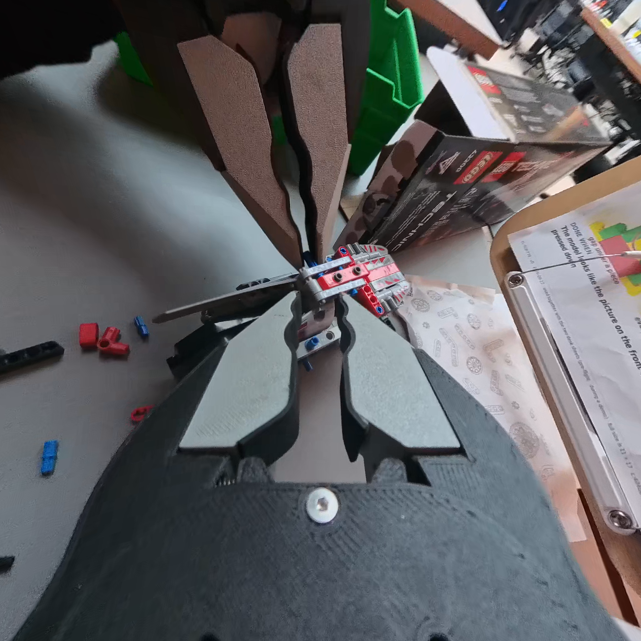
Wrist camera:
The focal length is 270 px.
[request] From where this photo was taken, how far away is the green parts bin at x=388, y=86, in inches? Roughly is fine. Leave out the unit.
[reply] 10
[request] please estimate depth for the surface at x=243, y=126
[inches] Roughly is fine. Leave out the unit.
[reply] 4
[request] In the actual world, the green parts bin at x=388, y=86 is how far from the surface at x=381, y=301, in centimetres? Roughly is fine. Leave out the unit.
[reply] 21
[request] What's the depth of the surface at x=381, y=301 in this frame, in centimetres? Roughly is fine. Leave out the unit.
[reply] 18
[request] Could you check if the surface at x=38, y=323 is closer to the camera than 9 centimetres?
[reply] No
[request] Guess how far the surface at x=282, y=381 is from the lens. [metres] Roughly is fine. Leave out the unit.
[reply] 0.08
